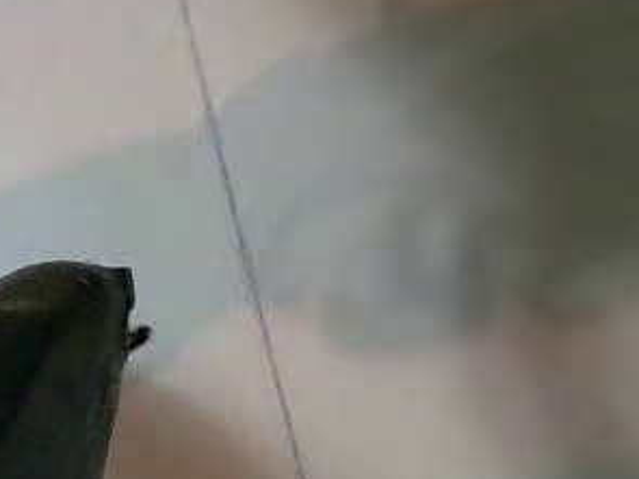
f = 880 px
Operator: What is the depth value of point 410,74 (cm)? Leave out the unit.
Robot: 72.4
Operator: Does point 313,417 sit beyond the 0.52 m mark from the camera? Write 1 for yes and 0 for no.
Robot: 1
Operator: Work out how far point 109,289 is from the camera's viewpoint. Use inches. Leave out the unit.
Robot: 3.6
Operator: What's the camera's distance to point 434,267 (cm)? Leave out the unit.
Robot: 72.6
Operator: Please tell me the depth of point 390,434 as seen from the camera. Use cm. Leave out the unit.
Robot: 70.5
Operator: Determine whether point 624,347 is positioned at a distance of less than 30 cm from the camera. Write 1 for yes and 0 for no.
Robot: 0
